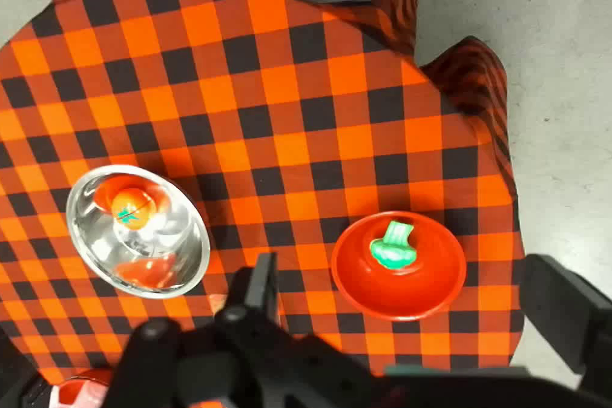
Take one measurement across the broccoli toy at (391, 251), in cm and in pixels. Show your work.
Real size ≈ 5.6 cm
Endpoints: (380, 264), (411, 232)
Apparent size = √((411 - 380)² + (264 - 232)²) = 45 px
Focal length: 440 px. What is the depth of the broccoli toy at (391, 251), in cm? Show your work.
Depth = focal length × real size / apparent size = 440 × 5.6 / 45 = 54.8 cm
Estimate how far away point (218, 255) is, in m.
0.668
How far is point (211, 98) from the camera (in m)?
0.552
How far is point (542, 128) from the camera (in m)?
1.223
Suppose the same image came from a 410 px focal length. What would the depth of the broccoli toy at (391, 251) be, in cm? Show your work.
Depth = focal length × real size / apparent size = 410 × 5.6 / 45 = 51.0 cm
